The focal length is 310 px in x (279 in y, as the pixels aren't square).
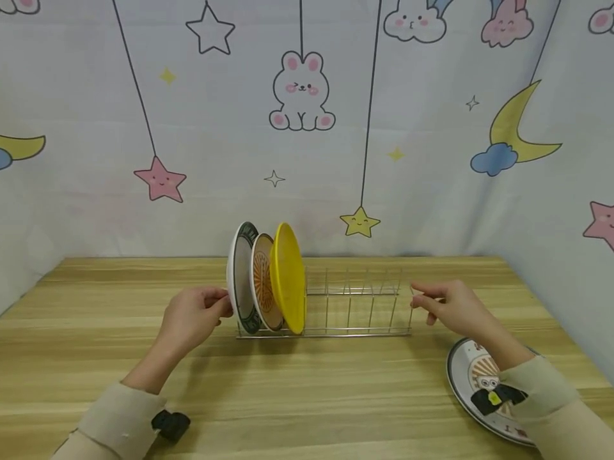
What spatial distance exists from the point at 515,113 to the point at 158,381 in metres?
0.72

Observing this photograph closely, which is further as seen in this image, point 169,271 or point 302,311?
point 169,271

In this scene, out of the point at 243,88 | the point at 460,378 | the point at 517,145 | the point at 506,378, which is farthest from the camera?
the point at 517,145

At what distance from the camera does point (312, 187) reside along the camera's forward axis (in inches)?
25.43

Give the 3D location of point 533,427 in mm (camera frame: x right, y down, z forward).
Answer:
(249, 242, 323)

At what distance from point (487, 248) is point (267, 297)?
21.21 inches

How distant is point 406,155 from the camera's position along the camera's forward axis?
59.1 centimetres

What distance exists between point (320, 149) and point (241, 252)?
0.849ft

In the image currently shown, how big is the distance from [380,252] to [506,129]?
379mm

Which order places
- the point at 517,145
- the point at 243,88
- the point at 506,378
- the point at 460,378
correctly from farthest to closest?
the point at 517,145
the point at 243,88
the point at 460,378
the point at 506,378

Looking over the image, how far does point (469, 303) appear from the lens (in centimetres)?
41.6

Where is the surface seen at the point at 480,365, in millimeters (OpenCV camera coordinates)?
(275, 240, 477)

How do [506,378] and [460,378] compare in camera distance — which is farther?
[460,378]

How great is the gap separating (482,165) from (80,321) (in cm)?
81.3

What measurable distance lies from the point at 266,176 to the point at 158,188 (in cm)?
20.9

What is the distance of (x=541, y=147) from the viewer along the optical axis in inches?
22.83

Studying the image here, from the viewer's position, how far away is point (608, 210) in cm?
46.3

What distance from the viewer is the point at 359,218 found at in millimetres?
685

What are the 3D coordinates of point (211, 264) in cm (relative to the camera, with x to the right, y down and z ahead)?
(-20.4, 8.3, 69.2)

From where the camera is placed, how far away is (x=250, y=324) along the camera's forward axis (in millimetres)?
507

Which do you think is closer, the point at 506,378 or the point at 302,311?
the point at 506,378

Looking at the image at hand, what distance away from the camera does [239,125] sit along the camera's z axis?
0.57 meters

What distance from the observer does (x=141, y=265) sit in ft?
2.30
